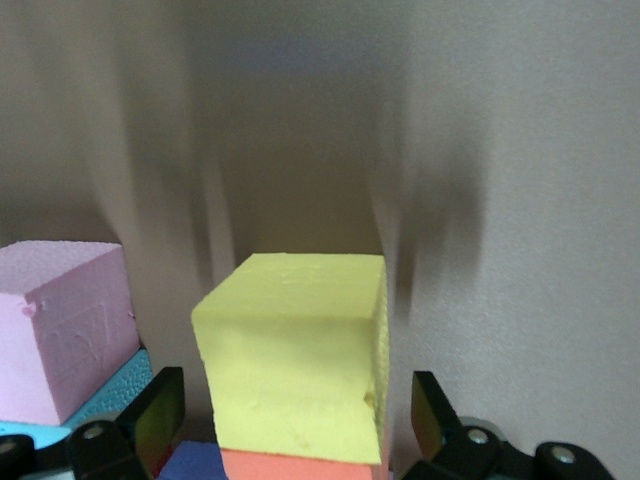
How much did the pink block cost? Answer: I can't tell the pink block's price from the photo.
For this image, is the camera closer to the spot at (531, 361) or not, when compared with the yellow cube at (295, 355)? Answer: nope
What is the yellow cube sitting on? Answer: The yellow cube is sitting on an orange block.
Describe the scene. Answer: Coloured blocks are stacked in front of a plain grey surface with soft shadows on it. A yellow block sits on an orange one near the middle, and a pale pink block rests on a teal one at the left. Black gripper fingers reach in from the bottom of the view.
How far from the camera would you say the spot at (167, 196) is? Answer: about 18.4 cm
